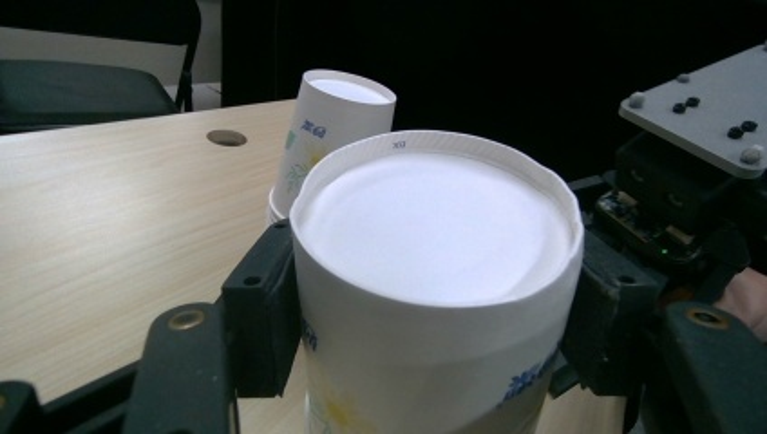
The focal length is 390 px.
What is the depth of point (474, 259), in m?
0.072
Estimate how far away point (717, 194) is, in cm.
15.5
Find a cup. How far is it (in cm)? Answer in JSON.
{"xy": [438, 225], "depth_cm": 7.9}
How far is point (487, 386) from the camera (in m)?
0.067
